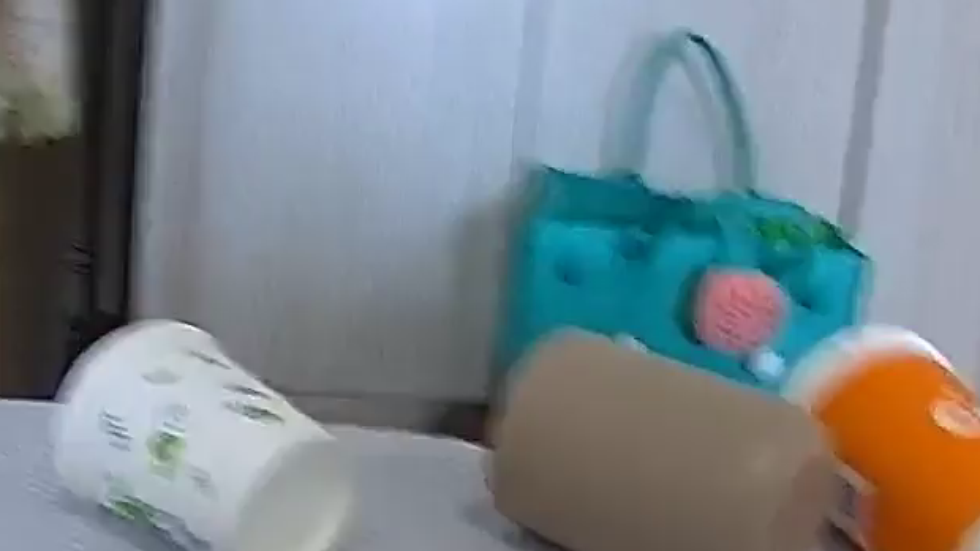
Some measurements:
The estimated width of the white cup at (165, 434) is 6 centimeters.
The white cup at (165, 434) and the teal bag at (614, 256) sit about 61 centimeters from each other.
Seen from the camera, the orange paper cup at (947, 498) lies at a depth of 37 centimeters.
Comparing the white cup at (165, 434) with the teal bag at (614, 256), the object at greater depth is the teal bag.
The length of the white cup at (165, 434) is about 10 centimeters.
